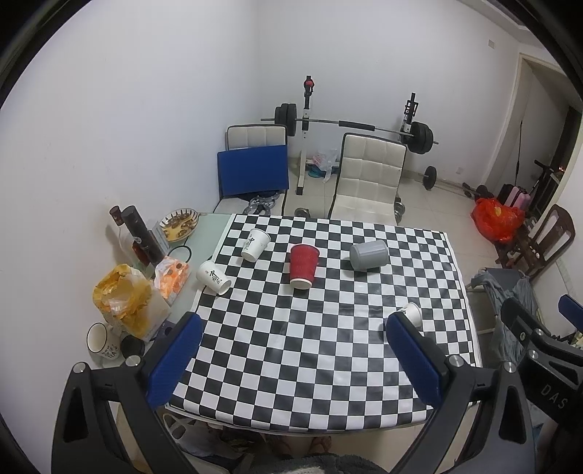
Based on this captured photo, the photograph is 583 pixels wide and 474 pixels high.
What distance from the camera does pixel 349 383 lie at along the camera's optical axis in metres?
0.468

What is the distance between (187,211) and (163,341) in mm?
866

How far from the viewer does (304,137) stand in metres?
2.014

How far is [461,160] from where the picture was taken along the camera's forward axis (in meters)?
2.126

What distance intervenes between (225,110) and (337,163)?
4.687ft

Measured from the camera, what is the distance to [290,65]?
5.345 feet

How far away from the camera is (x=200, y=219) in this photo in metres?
0.850

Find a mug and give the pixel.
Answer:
(100, 341)

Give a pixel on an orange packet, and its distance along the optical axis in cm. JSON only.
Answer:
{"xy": [171, 277], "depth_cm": 60.4}

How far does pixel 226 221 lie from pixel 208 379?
571 mm

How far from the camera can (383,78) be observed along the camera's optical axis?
1.618 metres

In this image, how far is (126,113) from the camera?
1.547 feet

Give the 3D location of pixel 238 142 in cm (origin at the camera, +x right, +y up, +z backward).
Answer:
(-36.5, 70.0, -135.3)

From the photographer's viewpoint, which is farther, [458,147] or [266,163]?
[458,147]

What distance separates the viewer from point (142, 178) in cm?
65.2

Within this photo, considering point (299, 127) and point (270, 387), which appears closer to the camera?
point (270, 387)

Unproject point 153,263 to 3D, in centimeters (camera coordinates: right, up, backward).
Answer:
(-45.1, -5.0, -62.6)

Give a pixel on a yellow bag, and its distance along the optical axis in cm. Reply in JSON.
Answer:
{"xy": [126, 303], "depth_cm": 36.1}

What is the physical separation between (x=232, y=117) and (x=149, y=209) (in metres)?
1.013

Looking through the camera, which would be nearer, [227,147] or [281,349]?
[281,349]
